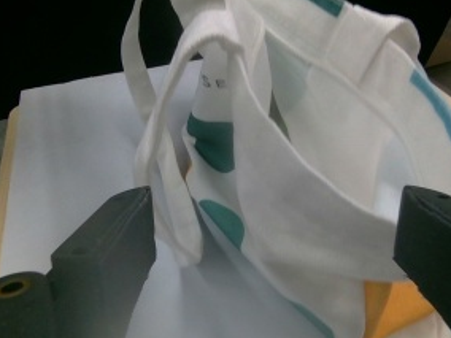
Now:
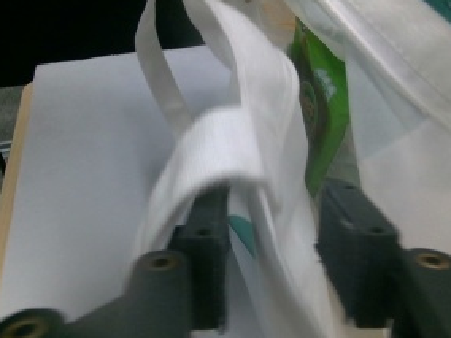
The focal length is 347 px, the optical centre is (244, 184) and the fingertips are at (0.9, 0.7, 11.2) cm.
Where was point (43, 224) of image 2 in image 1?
[35, 225]
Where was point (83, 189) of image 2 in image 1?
[70, 192]
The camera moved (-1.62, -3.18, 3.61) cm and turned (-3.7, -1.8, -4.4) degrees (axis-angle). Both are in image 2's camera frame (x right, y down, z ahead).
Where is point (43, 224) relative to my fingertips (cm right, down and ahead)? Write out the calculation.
In image 1: (35, 225)
Lens distortion: small
Without the rotation = (35, 225) rotated by (3.7, 1.8, 4.4) degrees = (49, 187)
Disparity in y = 187 - 224 = -37 px
Pixels from centre = 187 - 184 = 3 px
Depth = (focal length × move down - pixels from centre × move ahead) / disparity = (347 × (-3.18) - 3 × 3.61) / (-37) = (-1103.46 - 10.83) / (-37) = -1114.29 / (-37) = 30.1 cm
Right of the camera = (x - centre x) × depth / focal length = (43 - 244) × 30.1 / 347 = -17.4 cm
Down from the camera = (y - centre y) × depth / focal length = (224 - 184) × 30.1 / 347 = 3.5 cm
From the fingertips = (right, down, depth) - fingertips = (-17.4, 3.5, 30.1) - (0.9, 0.7, 11.2) = (-18.3, 2.8, 18.9) cm
Is that point where the fingertips would close? no
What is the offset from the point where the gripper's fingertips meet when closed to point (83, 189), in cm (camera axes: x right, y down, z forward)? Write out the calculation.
In image 1: (70, 192)
Lens distortion: small
Without the rotation = (70, 192) rotated by (3.7, 1.8, 4.4) degrees = (84, 157)
Disparity in y = 157 - 189 = -32 px
Pixels from centre = 157 - 184 = -27 px
Depth = (focal length × move down - pixels from centre × move ahead) / disparity = (347 × (-3.18) - (-27) × 3.61) / (-32) = (-1103.46 - (-97.47)) / (-32) = -1005.99 / (-32) = 31.4 cm
Right of the camera = (x - centre x) × depth / focal length = (83 - 244) × 31.4 / 347 = -14.6 cm
Down from the camera = (y - centre y) × depth / focal length = (189 - 184) × 31.4 / 347 = 0.5 cm
From the fingertips = (right, down, depth) - fingertips = (-14.6, 0.5, 31.4) - (0.9, 0.7, 11.2) = (-15.5, -0.2, 20.2) cm
Is that point where the fingertips would close? no
